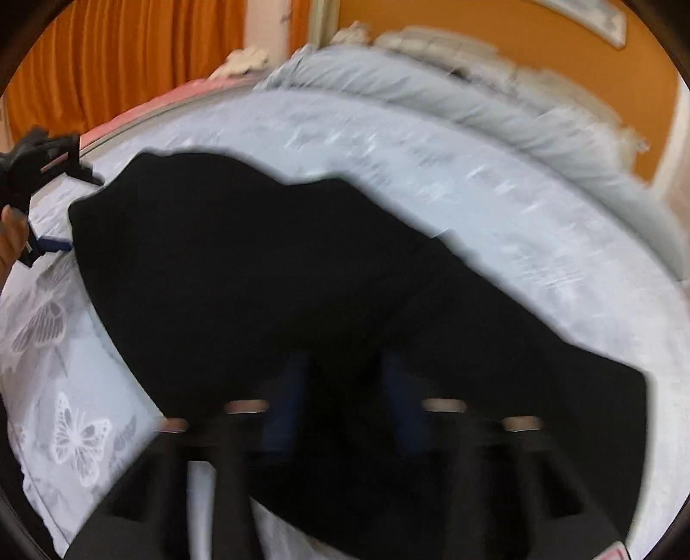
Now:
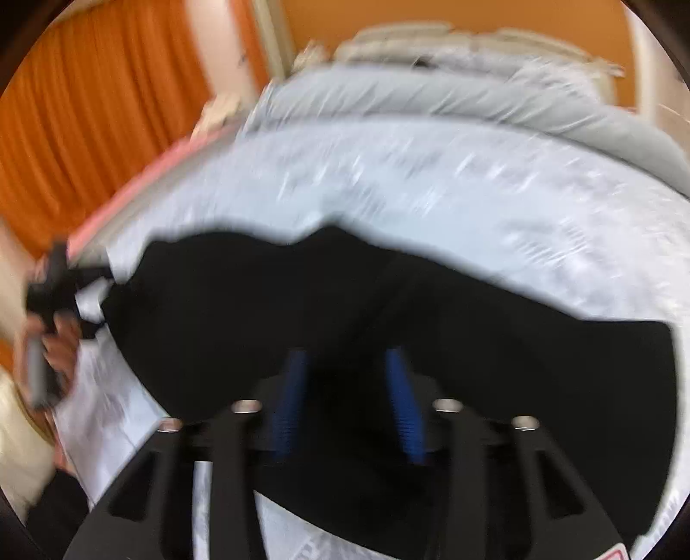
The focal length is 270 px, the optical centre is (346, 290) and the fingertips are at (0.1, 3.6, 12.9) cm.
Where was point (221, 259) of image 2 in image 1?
[211, 185]
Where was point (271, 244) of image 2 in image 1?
[271, 179]
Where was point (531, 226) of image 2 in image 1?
[531, 244]
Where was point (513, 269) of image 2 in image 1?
[510, 275]
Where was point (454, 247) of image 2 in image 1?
[457, 237]
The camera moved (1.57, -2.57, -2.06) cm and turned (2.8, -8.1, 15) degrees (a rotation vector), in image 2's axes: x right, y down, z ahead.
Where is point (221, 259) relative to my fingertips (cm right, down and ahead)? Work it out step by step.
In image 1: (211, 185)
Lens distortion: too large to triangulate
Depth by eye ≈ 28.3 cm
Right of the camera ≈ -14.3 cm
Down from the camera ≈ -3.5 cm
Offset = (right, down, depth) − fingertips = (-14.3, -3.5, 28.3) − (0.1, 3.6, 12.9) = (-14.4, -7.1, 15.4) cm
Between the fingers? no
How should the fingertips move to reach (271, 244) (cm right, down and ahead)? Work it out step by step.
In image 1: (271, 179)
Lens distortion: too large to triangulate
Depth by eye ≈ 28.1 cm
Right of the camera ≈ -8.2 cm
Down from the camera ≈ -5.0 cm
Offset = (right, down, depth) − fingertips = (-8.2, -5.0, 28.1) − (0.1, 3.6, 12.9) = (-8.3, -8.6, 15.2) cm
Between the fingers? no
